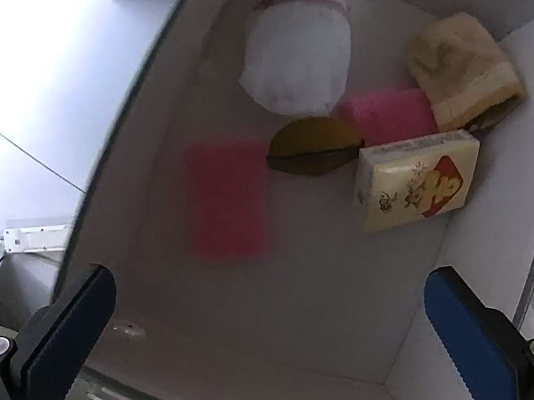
Where in the image do you see the dark yellow disc, and how far from the camera (in centimetres)?
(315, 146), 19.5 centimetres

Check whether the camera can see a pink sponge.
Yes.

Locate a white box and estimate the distance from the camera (centimetres).
(155, 61), 13.6 centimetres

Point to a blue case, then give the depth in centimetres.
I can't answer that: there isn't a blue case in the photo.

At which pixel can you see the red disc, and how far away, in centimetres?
I can't answer that: there isn't a red disc in the photo.

